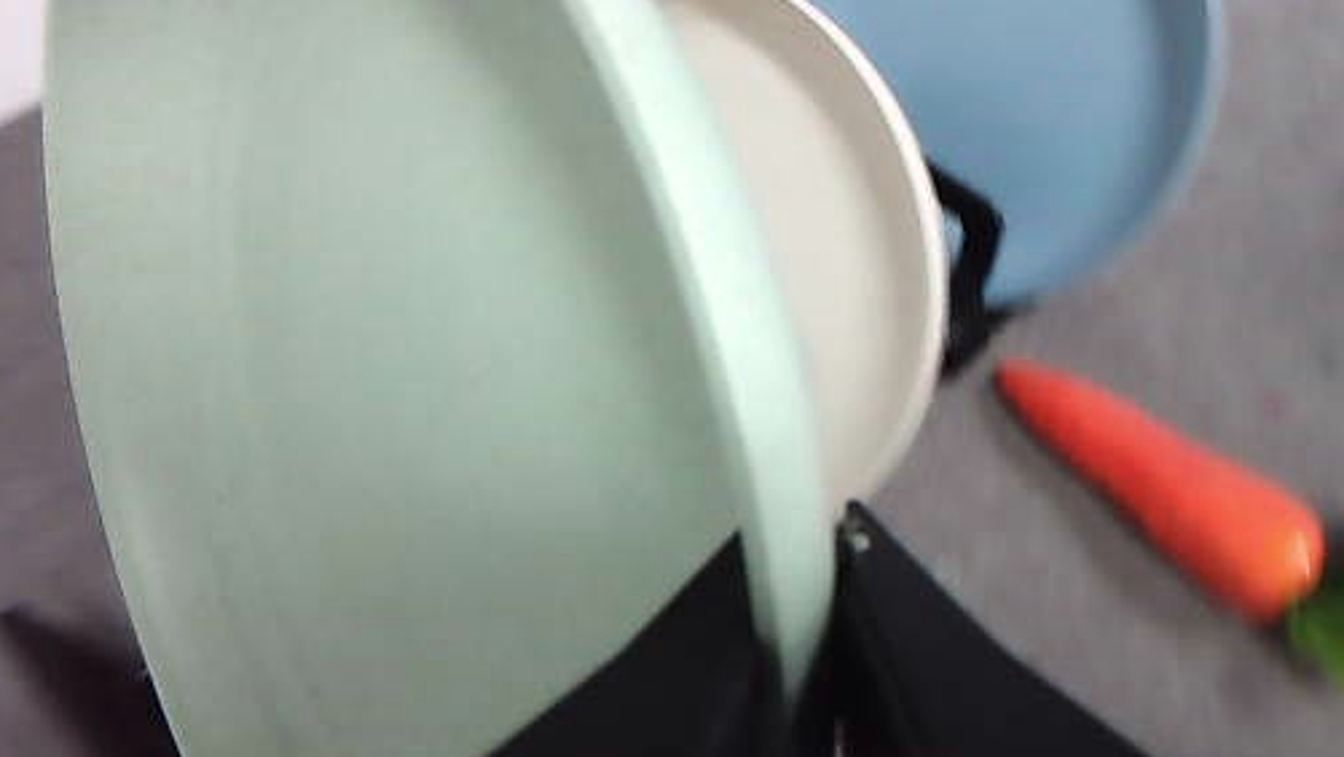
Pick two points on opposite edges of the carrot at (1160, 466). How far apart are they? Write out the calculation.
Actual size ≈ 13.1 cm
Endpoints: (1039, 365), (1309, 590)
Apparent size = √((1309 - 1039)² + (590 - 365)²) = 351 px
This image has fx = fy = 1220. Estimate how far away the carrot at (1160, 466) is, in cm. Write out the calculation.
Distance from the camera = focal length · actual size / apparent size = 1220 · 13.1 / 351 = 45.5 cm
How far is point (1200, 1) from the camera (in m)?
0.427
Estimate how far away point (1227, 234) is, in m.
0.562
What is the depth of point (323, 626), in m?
0.210
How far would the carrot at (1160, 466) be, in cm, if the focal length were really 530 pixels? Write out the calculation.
Distance from the camera = focal length · actual size / apparent size = 530 · 13.1 / 351 = 19.8 cm
